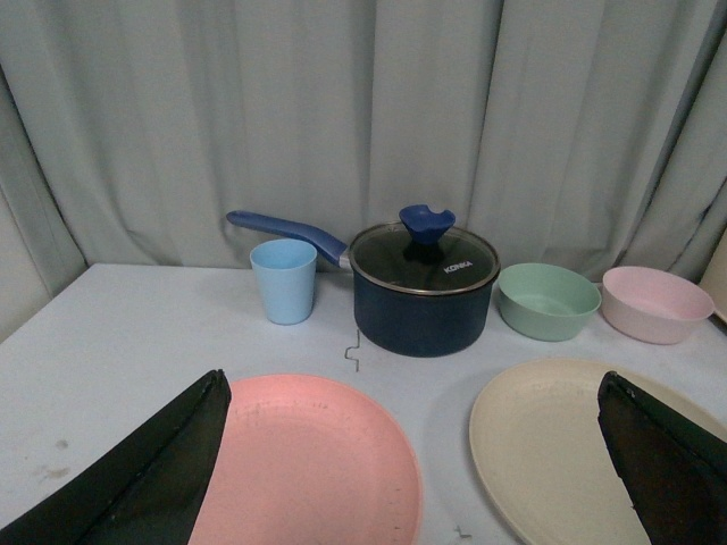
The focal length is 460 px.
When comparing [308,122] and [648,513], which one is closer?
[648,513]

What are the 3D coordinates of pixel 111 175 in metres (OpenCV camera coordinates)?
(-0.321, -0.133, 0.575)

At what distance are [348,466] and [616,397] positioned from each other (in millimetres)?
316

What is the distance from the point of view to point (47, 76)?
48.9 centimetres

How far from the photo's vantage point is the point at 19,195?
532mm

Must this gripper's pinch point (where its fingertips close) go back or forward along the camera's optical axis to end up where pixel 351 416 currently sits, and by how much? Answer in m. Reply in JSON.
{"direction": "forward", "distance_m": 0.305}

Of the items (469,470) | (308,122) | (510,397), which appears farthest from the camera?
(308,122)

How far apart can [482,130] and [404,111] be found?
93mm

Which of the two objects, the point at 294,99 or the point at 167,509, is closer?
the point at 167,509

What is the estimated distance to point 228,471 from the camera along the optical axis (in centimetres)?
37.1

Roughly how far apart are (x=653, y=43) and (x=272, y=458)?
0.558 meters

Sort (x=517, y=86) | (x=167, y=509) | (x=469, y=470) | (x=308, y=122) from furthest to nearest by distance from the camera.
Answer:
(x=308, y=122) → (x=517, y=86) → (x=469, y=470) → (x=167, y=509)

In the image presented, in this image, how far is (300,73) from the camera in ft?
1.588

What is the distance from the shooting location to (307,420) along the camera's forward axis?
0.415m

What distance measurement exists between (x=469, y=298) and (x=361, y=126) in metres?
0.231

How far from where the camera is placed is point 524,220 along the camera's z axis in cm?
58.2

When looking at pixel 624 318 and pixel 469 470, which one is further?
pixel 624 318

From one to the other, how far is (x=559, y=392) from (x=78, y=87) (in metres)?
0.612

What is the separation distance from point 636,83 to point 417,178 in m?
0.259

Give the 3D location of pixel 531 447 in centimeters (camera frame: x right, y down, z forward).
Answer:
(14.6, 14.6, 39.1)

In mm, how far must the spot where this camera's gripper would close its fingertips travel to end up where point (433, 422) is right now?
346

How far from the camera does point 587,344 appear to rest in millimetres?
528

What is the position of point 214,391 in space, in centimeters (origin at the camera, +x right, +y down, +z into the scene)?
(-3.1, 2.3, 9.3)

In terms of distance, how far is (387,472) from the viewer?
1.175ft

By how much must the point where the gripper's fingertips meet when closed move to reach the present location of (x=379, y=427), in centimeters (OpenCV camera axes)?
(0.6, 10.6, 28.6)

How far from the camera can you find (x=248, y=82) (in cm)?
48.8

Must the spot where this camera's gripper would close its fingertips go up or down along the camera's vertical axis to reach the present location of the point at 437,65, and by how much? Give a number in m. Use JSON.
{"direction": "up", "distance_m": 0.247}
